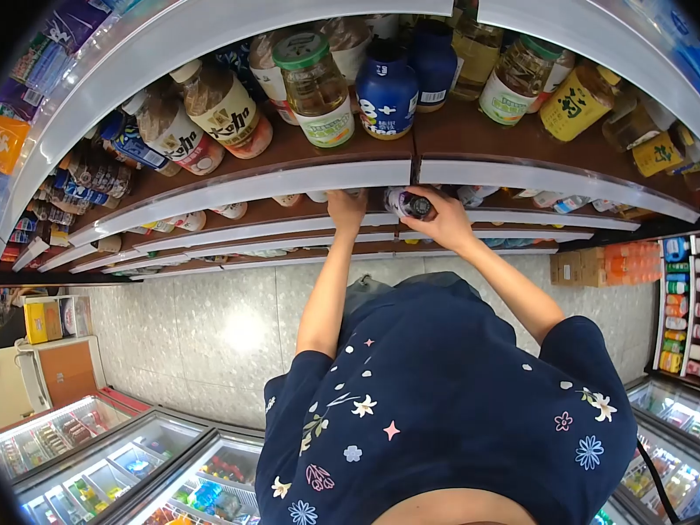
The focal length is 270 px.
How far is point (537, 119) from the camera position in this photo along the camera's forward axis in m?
0.298

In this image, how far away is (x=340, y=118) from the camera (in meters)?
0.256

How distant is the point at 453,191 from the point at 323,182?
31.4 cm

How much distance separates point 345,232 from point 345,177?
0.351 feet

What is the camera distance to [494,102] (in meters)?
0.255

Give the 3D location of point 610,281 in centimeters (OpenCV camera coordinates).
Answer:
(124.1, 6.3, 81.7)

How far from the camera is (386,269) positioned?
1.418 metres

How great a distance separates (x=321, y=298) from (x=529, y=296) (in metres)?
0.319

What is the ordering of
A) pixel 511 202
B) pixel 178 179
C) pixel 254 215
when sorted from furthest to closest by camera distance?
pixel 254 215
pixel 511 202
pixel 178 179

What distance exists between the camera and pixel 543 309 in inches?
12.35

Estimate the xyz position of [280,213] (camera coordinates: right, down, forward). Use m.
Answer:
(-0.181, -0.127, 0.673)

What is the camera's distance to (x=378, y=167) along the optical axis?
46.6cm

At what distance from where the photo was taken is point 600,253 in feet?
2.889

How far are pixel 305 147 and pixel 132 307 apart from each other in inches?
99.48

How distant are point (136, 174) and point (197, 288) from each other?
1505 mm

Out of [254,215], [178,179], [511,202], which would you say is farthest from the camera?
[254,215]

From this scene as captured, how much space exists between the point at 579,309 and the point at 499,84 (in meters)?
1.826

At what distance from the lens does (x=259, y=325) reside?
1.573 metres

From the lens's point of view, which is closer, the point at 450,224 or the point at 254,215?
the point at 450,224

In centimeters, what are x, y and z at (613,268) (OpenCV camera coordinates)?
(124.3, -0.3, 80.1)

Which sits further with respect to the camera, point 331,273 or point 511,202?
point 511,202

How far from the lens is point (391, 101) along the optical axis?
23.4 centimetres
